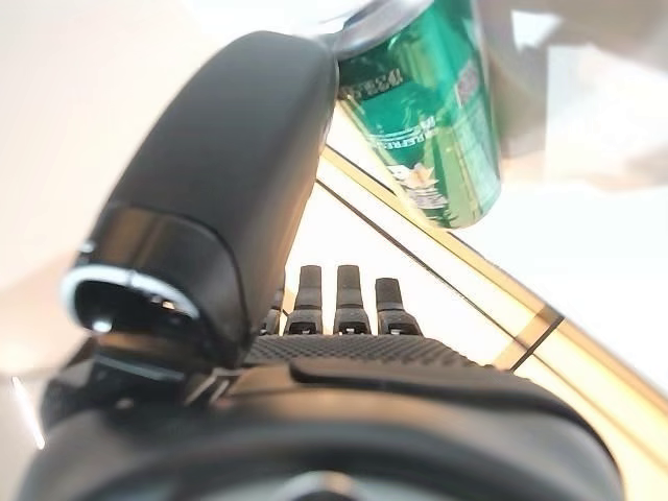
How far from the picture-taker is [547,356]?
16.65 inches

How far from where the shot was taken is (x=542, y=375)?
0.42 m

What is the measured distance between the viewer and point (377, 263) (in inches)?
21.52

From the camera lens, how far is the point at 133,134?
0.47 metres

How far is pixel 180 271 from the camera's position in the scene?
1.91 inches

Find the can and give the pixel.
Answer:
(433, 116)

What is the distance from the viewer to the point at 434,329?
1.634 ft

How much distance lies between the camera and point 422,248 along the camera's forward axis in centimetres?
51.1
